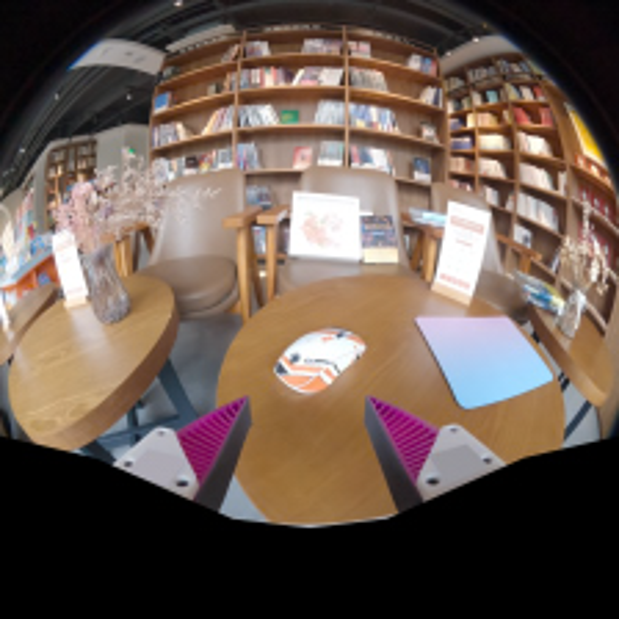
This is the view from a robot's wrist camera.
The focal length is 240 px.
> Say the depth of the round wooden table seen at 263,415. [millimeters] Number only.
239
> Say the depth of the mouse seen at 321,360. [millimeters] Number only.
273
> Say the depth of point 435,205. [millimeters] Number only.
939
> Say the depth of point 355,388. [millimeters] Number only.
276
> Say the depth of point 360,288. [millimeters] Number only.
505
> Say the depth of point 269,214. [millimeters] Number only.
752
